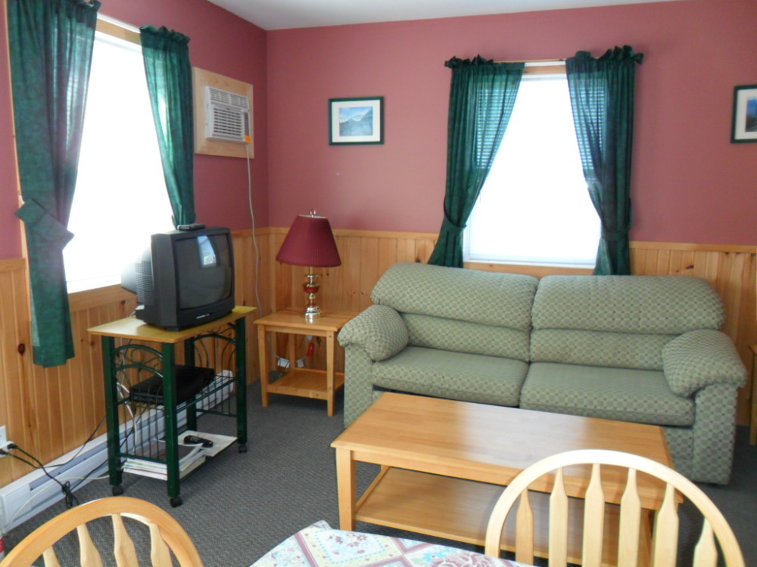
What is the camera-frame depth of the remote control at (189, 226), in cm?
278.5
